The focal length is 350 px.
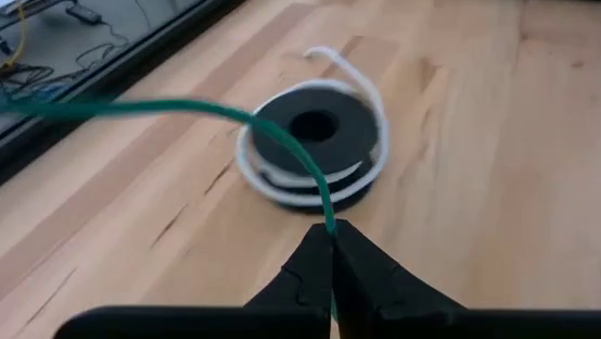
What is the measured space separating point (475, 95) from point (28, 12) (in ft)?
8.655

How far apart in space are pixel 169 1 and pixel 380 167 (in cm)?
253.0

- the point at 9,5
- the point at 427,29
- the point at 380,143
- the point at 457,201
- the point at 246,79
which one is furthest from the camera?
the point at 9,5

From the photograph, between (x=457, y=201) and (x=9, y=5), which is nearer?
(x=457, y=201)

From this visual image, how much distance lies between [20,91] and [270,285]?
2.158 meters

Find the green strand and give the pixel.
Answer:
[199, 107]

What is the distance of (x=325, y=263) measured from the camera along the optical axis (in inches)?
3.00

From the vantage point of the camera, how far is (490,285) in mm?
153

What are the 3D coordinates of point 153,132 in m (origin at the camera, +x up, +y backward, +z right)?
(0.026, -0.244, -0.102)

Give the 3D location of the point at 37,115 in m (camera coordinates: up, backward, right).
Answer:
(0.036, -0.236, -0.179)

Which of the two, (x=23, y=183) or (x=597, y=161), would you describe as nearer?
(x=597, y=161)

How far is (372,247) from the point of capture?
3.39 inches

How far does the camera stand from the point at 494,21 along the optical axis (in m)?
0.309

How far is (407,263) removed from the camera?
164 millimetres

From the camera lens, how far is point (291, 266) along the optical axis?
0.074 m

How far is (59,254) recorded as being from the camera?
0.181 metres

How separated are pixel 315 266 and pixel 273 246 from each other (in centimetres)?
10.5

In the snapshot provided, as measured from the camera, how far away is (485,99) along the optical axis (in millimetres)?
239
